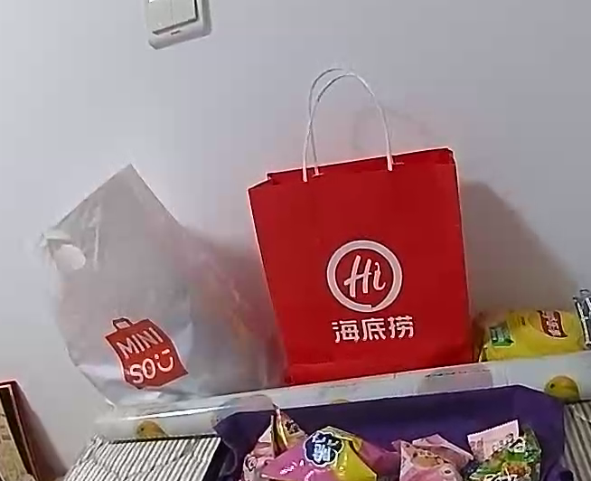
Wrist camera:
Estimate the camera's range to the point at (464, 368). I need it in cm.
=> ~58.5 cm
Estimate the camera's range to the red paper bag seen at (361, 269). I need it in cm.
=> ~61.7 cm
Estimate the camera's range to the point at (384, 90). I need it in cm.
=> ~68.5 cm
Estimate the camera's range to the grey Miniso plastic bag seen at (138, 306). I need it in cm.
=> ~63.5 cm
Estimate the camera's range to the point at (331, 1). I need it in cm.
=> ~67.2 cm
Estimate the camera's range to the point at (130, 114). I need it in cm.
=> ~76.2 cm
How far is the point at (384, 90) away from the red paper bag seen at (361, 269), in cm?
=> ~23.5 cm
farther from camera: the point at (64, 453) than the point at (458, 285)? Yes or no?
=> yes
